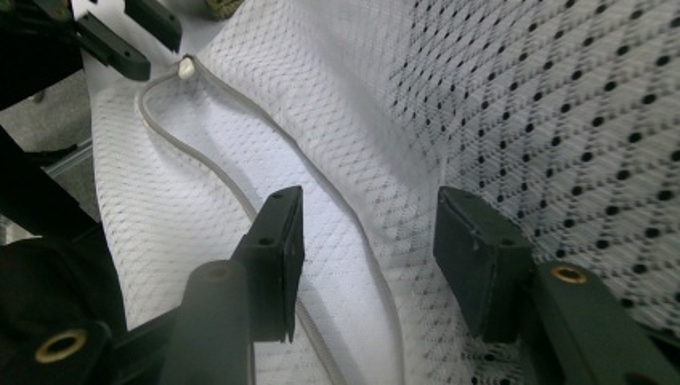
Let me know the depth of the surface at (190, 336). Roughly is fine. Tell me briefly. I'd estimate 53 mm.
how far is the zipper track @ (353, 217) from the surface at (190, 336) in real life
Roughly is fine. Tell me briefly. I get 116 mm.
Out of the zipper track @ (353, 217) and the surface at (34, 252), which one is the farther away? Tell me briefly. The surface at (34, 252), I'd say.
